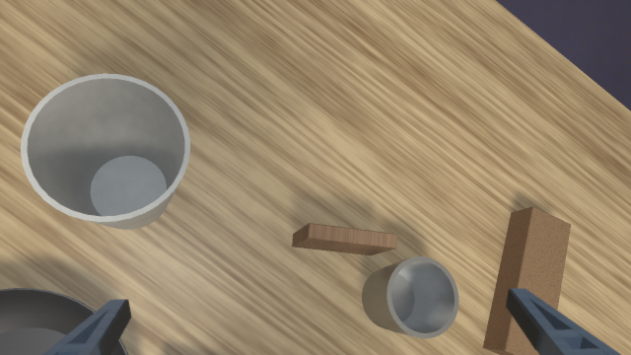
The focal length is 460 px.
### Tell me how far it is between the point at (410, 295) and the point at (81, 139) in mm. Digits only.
280

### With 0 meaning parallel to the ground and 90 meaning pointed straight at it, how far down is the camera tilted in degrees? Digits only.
68

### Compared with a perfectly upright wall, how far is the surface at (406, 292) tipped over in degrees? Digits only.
89

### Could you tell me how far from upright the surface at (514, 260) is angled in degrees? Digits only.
0

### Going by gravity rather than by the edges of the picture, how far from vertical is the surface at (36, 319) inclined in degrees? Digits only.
60

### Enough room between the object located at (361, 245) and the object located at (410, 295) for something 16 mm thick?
no

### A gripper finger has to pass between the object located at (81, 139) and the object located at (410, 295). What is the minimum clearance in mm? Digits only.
160

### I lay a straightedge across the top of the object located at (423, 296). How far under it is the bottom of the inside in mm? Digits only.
56

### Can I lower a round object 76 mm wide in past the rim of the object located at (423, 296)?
no

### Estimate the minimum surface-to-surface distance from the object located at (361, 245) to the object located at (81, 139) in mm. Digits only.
95

